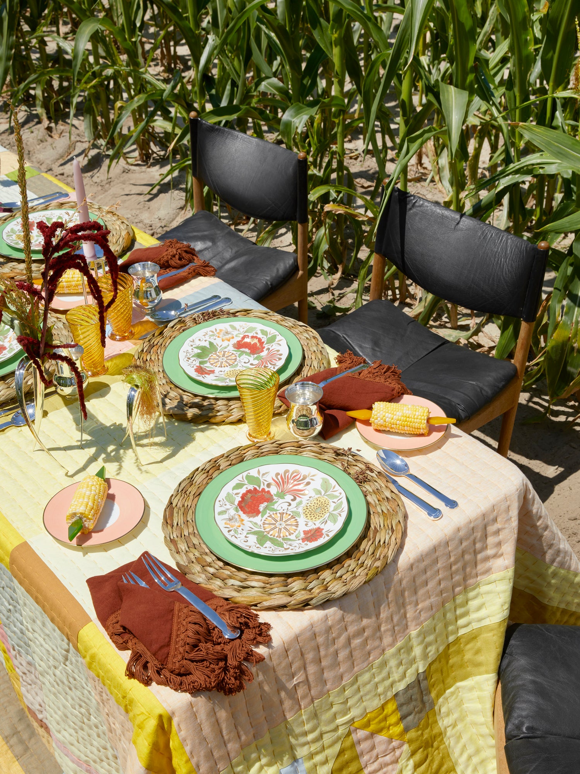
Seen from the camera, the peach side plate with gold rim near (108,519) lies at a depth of 191.9 centimetres.
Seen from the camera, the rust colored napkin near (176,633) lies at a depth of 171.3 centimetres.
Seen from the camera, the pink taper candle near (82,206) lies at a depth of 225.9 centimetres.
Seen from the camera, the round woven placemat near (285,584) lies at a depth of 178.9 centimetres.
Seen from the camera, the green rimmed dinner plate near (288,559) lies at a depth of 181.4 centimetres.
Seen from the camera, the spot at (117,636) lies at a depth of 172.4 centimetres.
